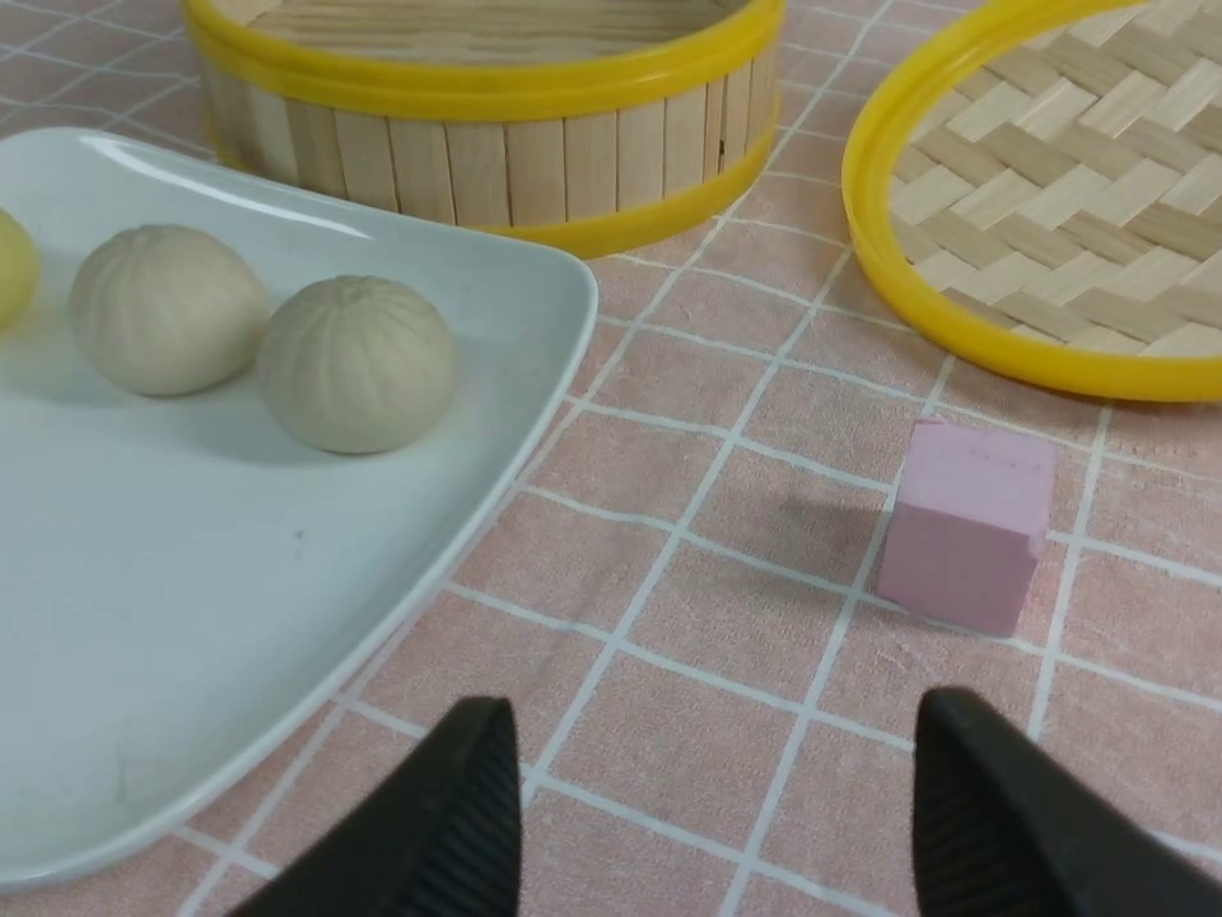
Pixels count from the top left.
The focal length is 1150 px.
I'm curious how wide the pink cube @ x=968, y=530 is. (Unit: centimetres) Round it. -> 3 centimetres
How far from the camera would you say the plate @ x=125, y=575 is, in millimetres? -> 286 millimetres
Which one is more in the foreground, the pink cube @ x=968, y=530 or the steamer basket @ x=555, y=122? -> the pink cube
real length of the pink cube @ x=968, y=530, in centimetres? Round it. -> 5 centimetres
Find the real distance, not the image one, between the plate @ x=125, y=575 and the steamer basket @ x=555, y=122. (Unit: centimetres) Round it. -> 19 centimetres
